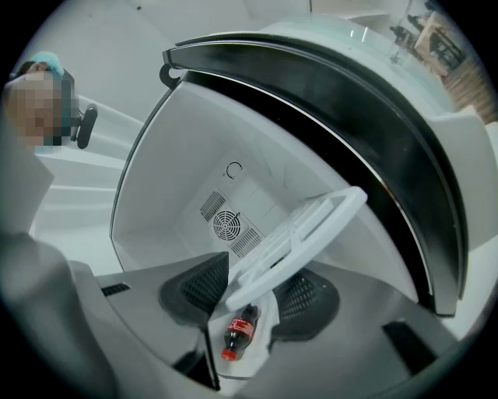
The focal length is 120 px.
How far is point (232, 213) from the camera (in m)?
0.30
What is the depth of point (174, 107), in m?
0.13
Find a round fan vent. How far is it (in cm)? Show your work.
Location: (226, 224)
Opposite edges: (226, 210), (226, 240)
Span in pixels = 240 - 210 = 30 px
Real span ≈ 8.2 cm
Distance = focal length × real span / span in pixels = 120 × 8.2 / 30 = 32.8 cm
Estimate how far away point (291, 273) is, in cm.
5.6
